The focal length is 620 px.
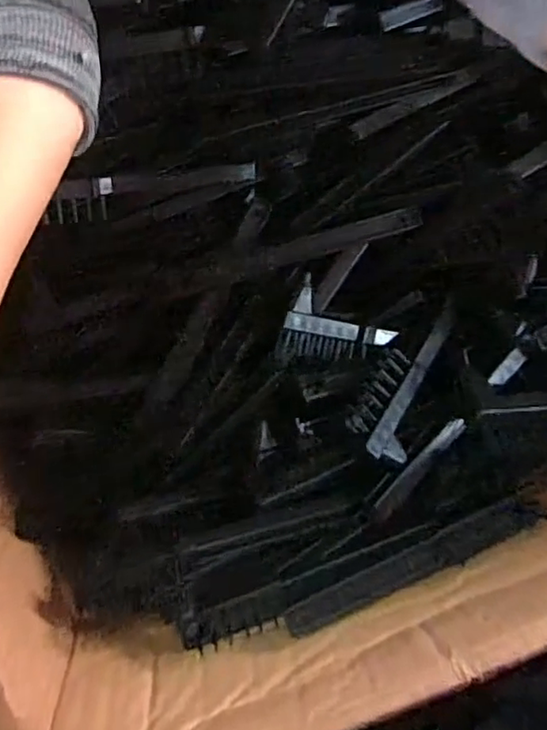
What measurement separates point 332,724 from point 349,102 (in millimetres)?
362

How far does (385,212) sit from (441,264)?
0.180 feet

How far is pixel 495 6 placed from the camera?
0.650 feet

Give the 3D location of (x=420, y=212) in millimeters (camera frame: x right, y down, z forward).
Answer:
(106, -114, 449)

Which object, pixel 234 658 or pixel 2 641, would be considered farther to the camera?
pixel 234 658

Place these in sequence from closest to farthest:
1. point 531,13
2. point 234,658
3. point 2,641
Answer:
point 531,13 < point 2,641 < point 234,658

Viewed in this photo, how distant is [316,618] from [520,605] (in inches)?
4.75

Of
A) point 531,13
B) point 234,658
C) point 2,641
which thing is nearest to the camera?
point 531,13

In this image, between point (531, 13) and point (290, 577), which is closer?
point (531, 13)

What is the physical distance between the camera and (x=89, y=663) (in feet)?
1.38

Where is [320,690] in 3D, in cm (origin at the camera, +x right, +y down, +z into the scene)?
(2.2, 16.6, 37.6)

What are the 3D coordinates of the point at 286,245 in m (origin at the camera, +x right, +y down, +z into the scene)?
(0.009, -0.091, 0.447)

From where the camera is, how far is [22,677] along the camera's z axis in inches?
14.89

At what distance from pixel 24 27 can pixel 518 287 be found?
0.37m

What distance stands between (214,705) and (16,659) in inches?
4.55

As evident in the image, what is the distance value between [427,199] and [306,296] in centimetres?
11.3

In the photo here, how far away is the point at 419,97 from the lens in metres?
0.41

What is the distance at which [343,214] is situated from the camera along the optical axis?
17.57 inches

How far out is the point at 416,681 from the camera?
358 millimetres

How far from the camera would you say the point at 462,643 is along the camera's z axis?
0.36 metres

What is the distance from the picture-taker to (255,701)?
386 mm

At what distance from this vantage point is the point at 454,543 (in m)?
0.44
